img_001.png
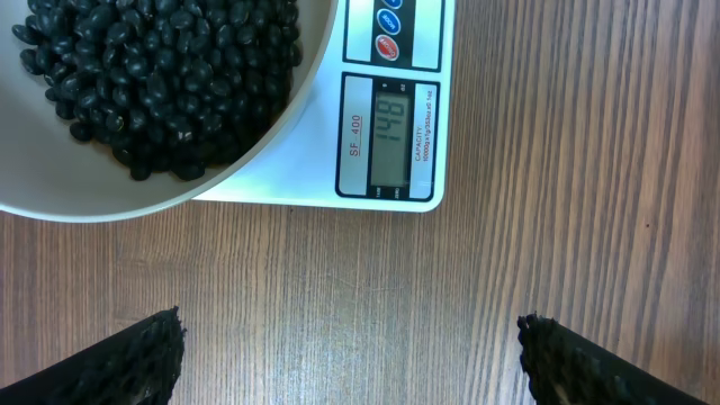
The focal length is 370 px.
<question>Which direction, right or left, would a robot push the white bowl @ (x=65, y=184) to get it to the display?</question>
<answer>right</answer>
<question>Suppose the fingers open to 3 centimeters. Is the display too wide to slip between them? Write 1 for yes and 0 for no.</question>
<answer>0</answer>
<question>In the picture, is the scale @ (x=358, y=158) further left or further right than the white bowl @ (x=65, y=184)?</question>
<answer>right</answer>
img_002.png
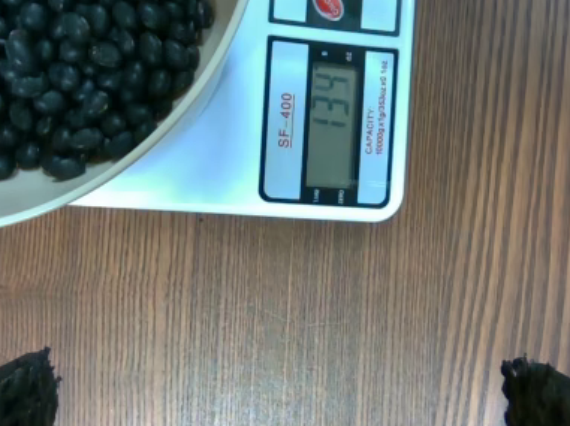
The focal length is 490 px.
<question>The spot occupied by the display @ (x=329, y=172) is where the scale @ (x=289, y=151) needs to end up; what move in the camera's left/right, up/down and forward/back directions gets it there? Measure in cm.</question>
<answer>1.7 right; 0.8 down; 0.3 forward</answer>
